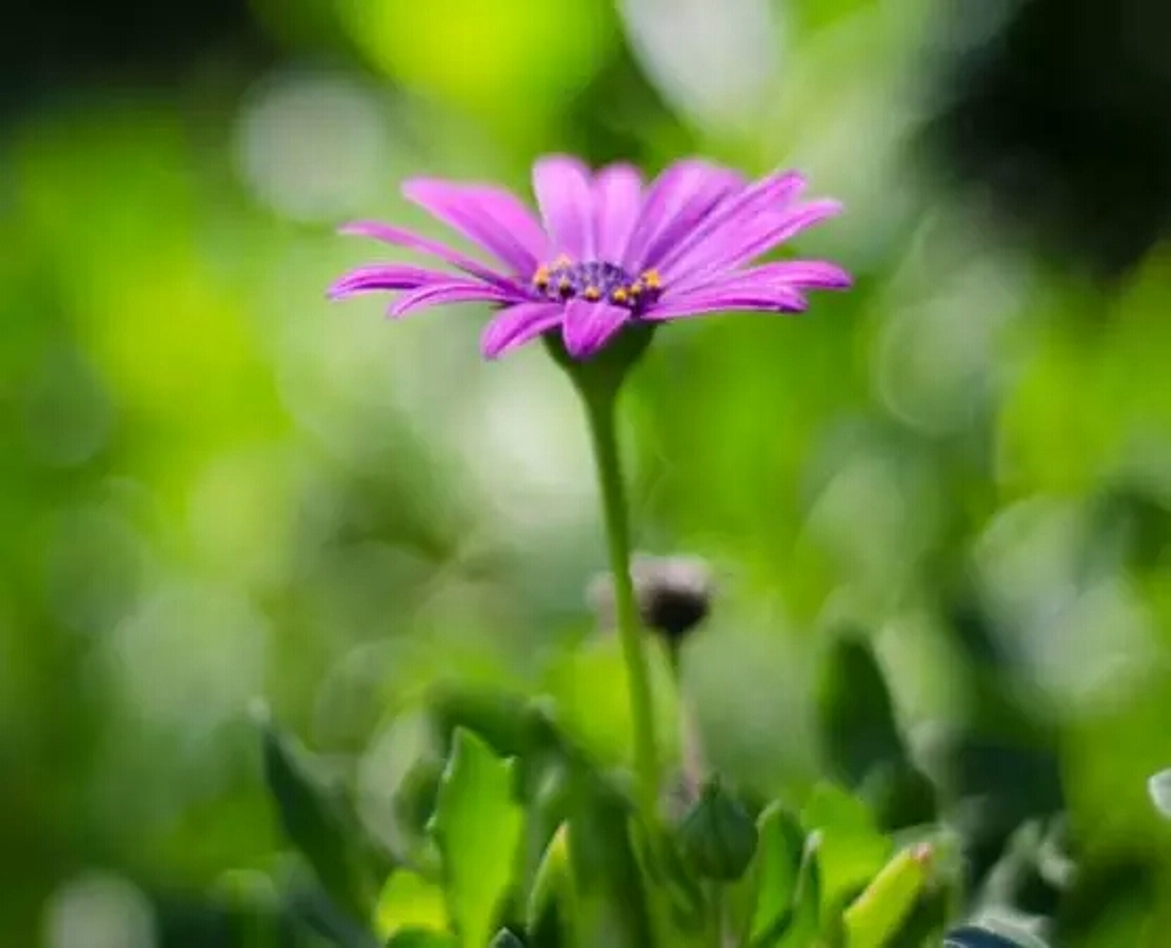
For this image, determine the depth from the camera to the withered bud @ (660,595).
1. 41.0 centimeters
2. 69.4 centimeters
1
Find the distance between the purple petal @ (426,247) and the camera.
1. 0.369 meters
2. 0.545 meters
1
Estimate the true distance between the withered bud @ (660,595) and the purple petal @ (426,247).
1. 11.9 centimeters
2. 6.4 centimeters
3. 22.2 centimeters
2
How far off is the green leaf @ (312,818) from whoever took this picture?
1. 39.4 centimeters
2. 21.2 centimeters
1
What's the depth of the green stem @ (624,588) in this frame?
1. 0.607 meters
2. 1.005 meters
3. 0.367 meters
3
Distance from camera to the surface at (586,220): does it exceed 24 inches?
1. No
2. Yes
1
